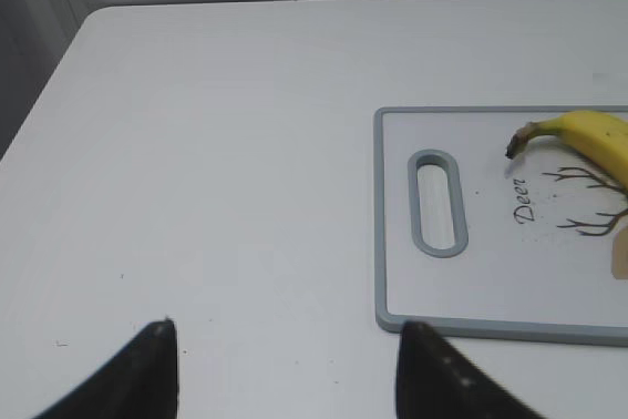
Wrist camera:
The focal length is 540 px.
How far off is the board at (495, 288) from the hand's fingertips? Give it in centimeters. Roughly 29.6 cm
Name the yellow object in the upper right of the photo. A banana
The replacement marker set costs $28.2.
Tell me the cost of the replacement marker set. $28.2
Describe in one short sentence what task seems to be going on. The robot seems to be arranging objects on a board to make a picture of a deer.
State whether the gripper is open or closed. Open
